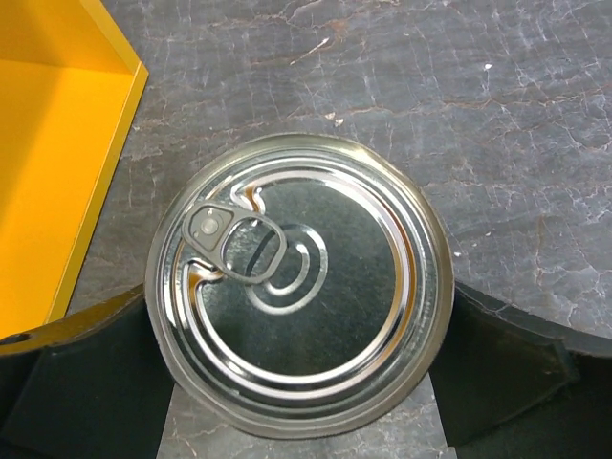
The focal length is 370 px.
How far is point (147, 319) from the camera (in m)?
0.100
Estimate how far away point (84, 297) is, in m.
0.216
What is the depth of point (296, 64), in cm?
25.3
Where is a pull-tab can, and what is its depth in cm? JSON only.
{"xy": [300, 284], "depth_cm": 9.9}
